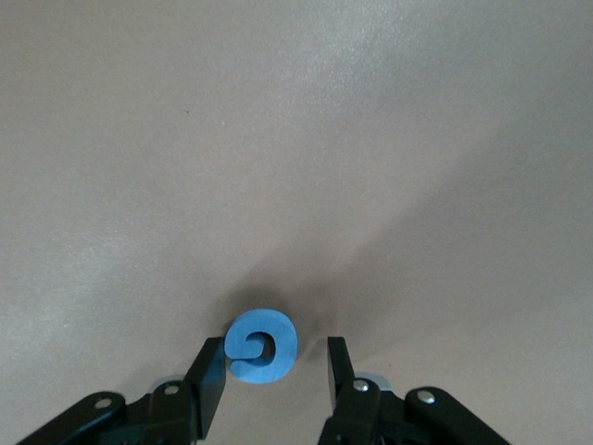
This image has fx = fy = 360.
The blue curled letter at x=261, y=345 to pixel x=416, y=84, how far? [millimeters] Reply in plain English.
The 3D distance between the blue curled letter at x=261, y=345 and pixel x=416, y=84 comes to 131 millimetres.

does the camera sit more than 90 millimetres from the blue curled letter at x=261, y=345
yep

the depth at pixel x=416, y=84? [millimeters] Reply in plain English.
The z-distance from the camera to pixel x=416, y=84 is 152 millimetres.

